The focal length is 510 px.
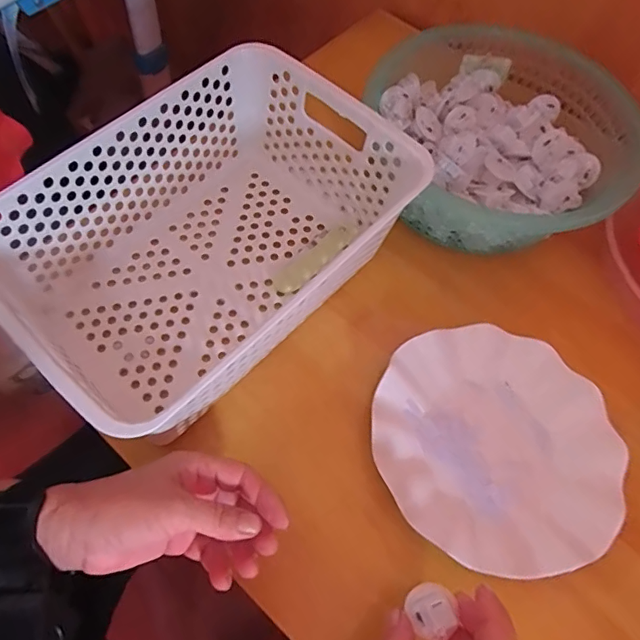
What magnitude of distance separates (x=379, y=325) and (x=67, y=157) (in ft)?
0.944

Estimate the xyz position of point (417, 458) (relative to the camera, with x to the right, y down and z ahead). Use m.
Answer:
(0.072, 0.106, 0.399)

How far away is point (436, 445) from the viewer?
1.353 feet

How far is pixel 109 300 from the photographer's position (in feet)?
1.413

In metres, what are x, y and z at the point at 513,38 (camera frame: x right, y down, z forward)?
(0.184, -0.275, 0.527)

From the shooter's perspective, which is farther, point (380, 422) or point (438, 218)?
point (438, 218)

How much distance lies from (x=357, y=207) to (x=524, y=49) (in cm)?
23.7

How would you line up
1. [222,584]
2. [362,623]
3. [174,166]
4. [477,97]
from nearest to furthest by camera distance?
[222,584] < [362,623] < [174,166] < [477,97]

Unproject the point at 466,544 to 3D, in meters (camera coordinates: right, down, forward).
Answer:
(0.100, 0.157, 0.370)

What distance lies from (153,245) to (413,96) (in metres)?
0.285

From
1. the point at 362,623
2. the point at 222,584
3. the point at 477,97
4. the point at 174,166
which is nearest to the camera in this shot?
the point at 222,584

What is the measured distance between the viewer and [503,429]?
0.426 metres

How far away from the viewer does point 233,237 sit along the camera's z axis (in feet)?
1.566

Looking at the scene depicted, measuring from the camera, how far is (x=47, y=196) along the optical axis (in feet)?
1.193

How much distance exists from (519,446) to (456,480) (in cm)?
6.0

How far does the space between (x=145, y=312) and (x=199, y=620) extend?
584 millimetres

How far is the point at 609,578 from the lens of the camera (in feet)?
1.360

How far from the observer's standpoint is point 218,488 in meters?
0.326

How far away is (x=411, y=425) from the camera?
41.2cm

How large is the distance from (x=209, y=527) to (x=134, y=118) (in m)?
0.306

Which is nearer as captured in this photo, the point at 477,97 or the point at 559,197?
the point at 559,197

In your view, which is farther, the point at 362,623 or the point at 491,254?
the point at 491,254

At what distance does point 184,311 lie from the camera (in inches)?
17.15
